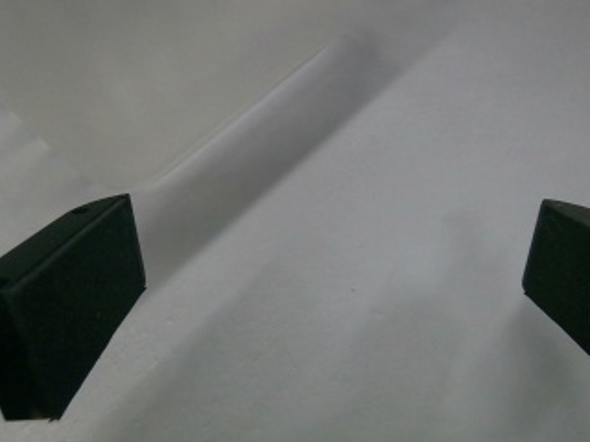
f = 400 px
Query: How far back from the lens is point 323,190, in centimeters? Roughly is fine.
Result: 14
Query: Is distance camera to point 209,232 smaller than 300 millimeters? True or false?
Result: true
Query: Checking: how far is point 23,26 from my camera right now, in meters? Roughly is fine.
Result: 0.09
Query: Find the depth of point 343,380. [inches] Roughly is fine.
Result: 4
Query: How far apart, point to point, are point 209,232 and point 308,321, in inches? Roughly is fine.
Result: 2
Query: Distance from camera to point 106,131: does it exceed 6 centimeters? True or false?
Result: true
